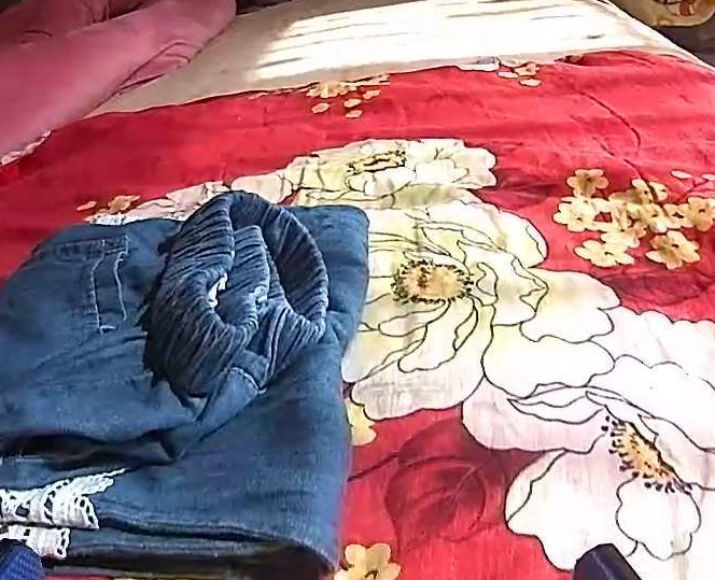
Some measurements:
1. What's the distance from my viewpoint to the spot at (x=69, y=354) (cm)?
23.7 cm
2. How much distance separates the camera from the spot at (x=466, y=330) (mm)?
289 mm
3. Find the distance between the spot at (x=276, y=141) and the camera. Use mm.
562 mm
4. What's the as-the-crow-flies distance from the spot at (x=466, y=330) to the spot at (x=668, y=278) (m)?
0.111 m
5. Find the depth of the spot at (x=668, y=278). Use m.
0.304 m
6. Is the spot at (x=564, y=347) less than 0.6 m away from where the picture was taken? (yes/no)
Yes
